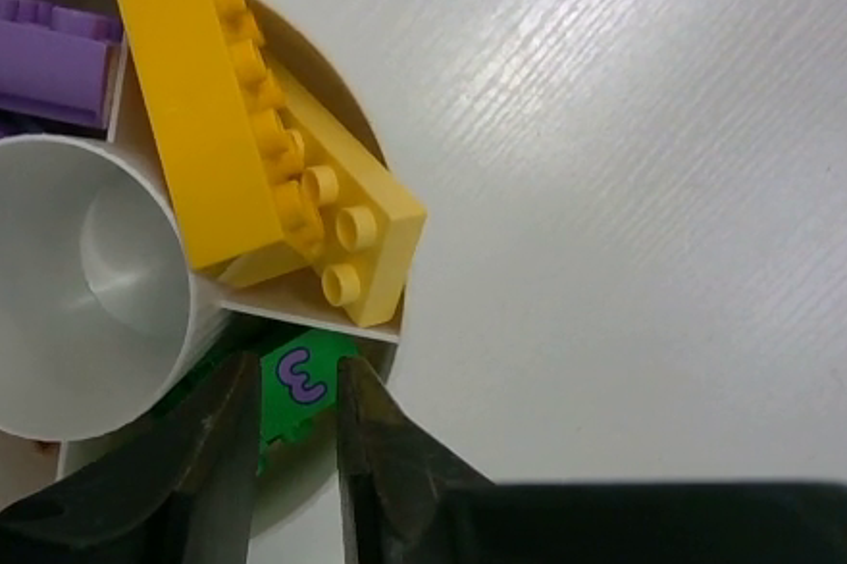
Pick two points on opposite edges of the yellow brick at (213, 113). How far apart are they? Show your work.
True size ≈ 2.7 cm
Edge pixels: (153, 130), (281, 94)
Size in the image = √((281 − 153)² + (130 − 94)²) = 133 px
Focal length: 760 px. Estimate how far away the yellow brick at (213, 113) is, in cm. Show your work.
Depth = focal length × true size ÷ size in the image = 760 × 2.7 ÷ 133 = 15.4 cm
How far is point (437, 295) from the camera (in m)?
0.263
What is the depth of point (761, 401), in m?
0.261
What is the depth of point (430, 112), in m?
0.254
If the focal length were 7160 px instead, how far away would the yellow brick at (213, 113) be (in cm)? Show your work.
Depth = focal length × true size ÷ size in the image = 7160 × 2.7 ÷ 133 = 145.4 cm
